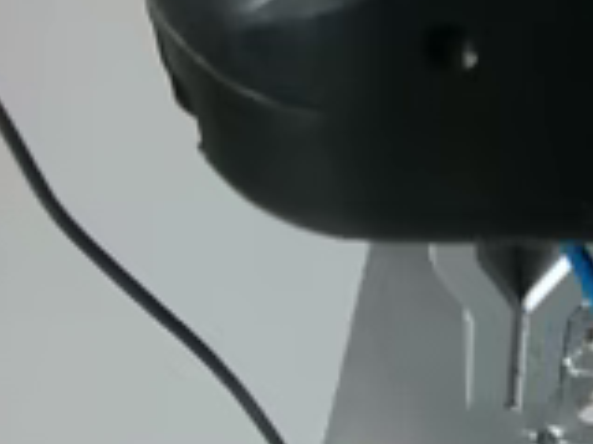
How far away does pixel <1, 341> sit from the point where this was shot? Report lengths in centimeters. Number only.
121.0
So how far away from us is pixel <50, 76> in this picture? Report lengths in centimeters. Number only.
130.3
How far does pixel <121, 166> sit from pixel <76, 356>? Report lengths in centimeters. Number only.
20.1
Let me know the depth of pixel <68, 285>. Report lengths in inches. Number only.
47.8
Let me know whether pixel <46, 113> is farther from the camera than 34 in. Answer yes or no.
yes
